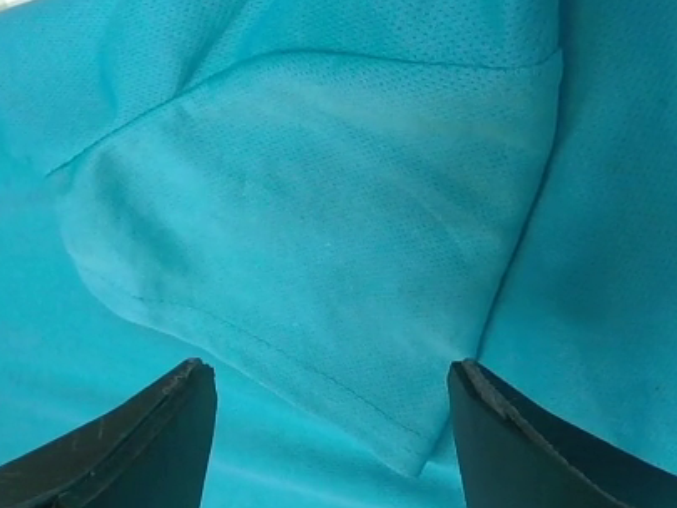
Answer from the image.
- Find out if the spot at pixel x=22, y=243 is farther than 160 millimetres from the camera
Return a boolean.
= true
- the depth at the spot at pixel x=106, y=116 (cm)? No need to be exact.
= 20
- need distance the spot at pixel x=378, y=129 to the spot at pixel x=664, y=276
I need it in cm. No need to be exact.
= 8
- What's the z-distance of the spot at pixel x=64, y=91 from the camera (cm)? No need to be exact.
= 21
